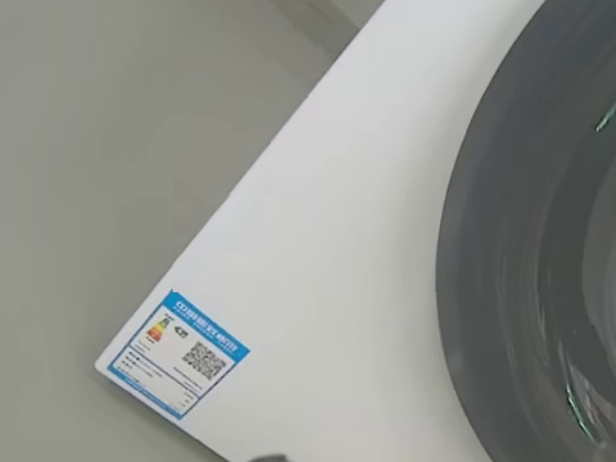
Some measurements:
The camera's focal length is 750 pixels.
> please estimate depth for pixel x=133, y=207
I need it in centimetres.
77.7 centimetres
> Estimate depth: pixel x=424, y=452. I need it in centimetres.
54.7 centimetres
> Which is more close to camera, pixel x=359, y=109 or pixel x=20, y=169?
pixel x=359, y=109
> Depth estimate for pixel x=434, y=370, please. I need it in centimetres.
51.0 centimetres
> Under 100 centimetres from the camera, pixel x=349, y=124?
yes
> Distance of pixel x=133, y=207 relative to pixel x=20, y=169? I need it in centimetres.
10.1 centimetres
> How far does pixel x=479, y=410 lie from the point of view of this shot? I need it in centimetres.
47.5 centimetres
